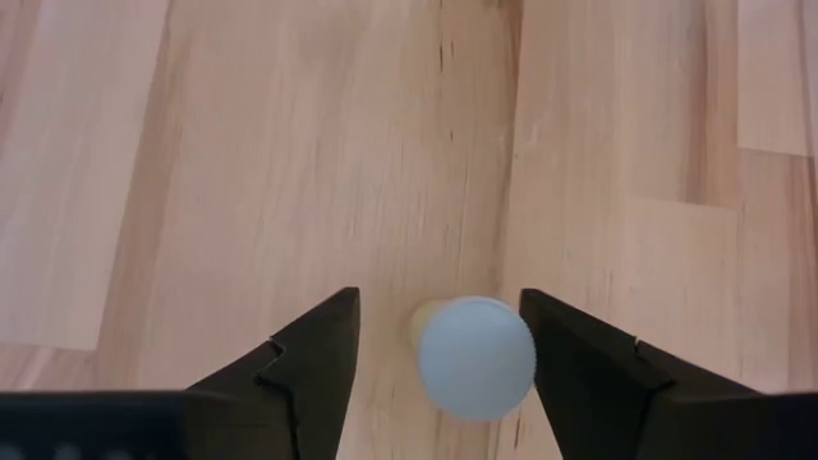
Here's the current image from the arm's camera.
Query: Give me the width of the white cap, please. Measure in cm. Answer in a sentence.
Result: Measured across, the white cap comes to 2.4 cm.
